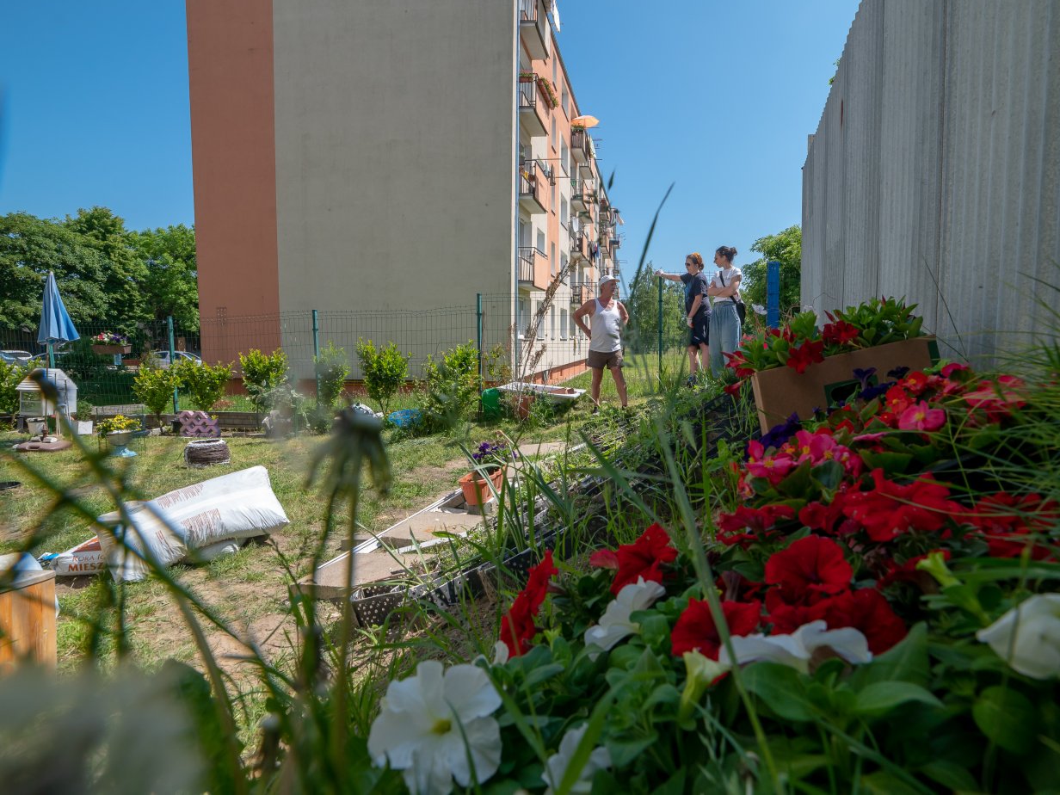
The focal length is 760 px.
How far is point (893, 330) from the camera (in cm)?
191.2
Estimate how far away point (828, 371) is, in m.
1.910
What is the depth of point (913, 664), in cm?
79.7
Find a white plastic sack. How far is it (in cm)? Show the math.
Pixel: (190, 522)
Edge pixels: (104, 548), (273, 493)
Size in pixels = sqrt((273 - 104)**2 + (548 - 493)**2) = 178 px
Physical size ~ 72.6 cm
Distance = focal length * physical size / size in pixels = 760 * 72.6 / 178 = 310.0 cm
